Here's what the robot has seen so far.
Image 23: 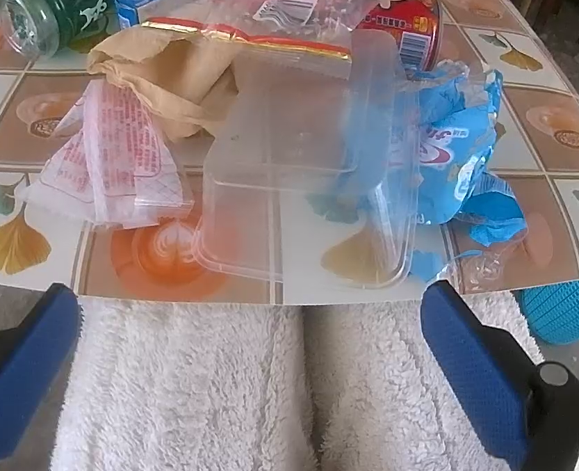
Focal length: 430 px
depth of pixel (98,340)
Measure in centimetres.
about 20.8cm
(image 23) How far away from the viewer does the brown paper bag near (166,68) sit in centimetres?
about 22.6cm
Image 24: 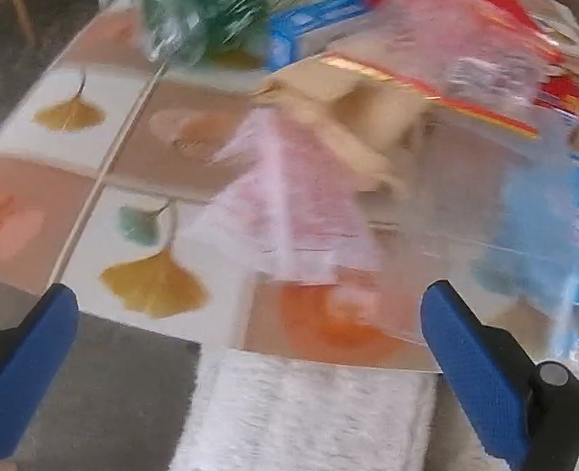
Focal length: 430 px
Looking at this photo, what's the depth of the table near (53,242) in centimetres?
about 20.0cm
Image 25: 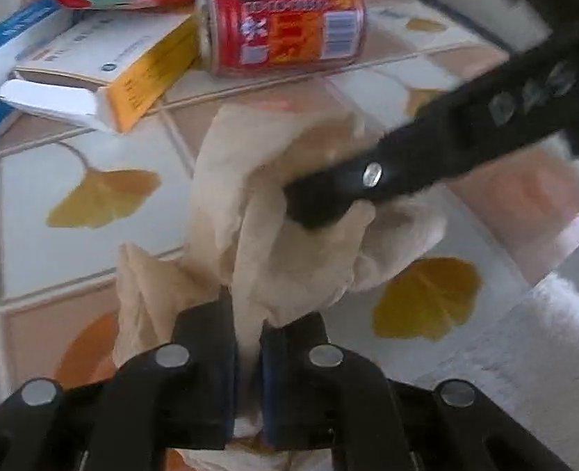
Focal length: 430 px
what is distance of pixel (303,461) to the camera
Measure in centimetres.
about 10.6cm
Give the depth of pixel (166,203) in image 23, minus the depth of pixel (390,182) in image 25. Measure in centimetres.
8.3cm
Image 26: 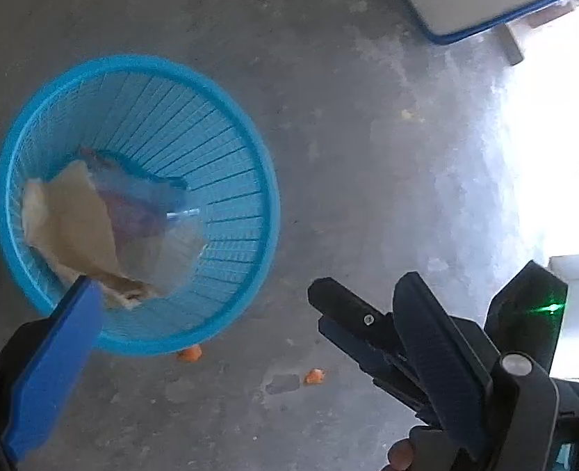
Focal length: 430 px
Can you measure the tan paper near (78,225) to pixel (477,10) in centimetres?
about 104.8cm
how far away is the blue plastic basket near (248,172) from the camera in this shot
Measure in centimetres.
about 44.3cm
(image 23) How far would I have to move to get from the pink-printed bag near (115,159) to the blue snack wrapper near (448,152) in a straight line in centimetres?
about 16.6cm
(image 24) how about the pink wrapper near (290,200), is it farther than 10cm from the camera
yes
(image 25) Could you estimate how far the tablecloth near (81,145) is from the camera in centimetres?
about 19.5cm
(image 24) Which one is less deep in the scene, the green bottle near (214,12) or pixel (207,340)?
pixel (207,340)
